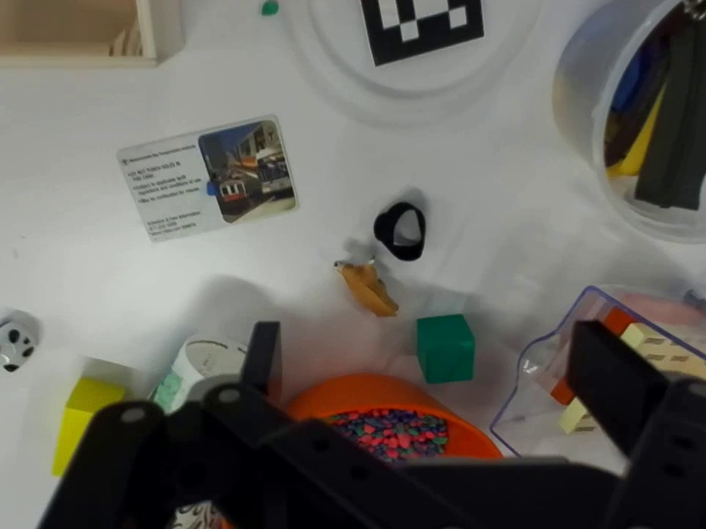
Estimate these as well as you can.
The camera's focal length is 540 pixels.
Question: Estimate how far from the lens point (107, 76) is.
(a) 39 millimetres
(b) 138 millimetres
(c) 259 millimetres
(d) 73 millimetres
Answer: (c)

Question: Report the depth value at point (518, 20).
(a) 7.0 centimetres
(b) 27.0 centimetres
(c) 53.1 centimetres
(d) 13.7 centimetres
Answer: (b)

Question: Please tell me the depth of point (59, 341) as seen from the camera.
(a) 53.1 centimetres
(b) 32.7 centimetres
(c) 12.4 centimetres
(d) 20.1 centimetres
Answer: (b)

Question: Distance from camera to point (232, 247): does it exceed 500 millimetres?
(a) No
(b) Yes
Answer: (a)

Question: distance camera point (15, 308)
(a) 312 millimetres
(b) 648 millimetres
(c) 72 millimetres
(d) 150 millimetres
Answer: (a)

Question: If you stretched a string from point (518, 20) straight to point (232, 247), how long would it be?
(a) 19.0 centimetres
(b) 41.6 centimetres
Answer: (a)

